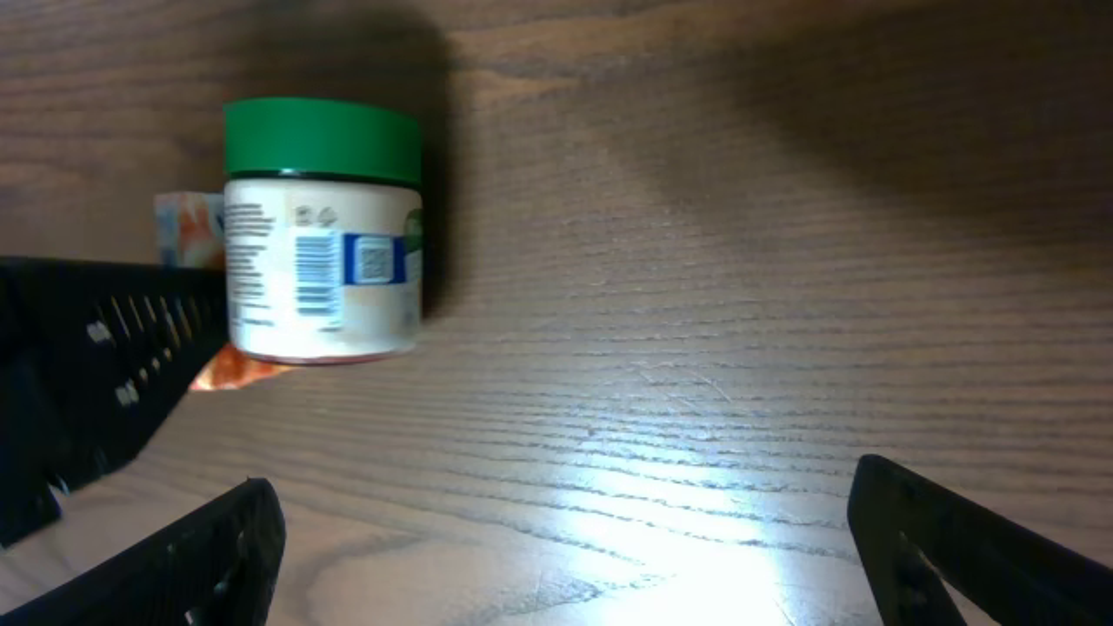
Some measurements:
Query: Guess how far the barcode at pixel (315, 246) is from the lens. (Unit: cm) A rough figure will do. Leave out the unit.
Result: 18
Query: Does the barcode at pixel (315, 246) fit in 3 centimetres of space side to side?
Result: yes
